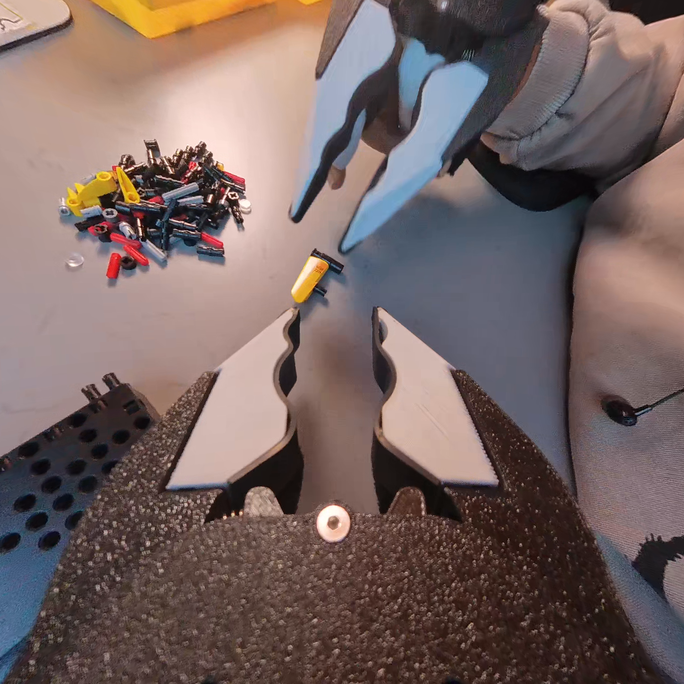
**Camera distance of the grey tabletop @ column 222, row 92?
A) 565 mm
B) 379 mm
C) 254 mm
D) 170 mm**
C

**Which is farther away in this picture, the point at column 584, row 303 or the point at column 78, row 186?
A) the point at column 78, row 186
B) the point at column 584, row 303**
B

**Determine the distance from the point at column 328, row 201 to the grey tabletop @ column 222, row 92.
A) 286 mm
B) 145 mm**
B

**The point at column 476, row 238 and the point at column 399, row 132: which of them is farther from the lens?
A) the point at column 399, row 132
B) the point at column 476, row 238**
B

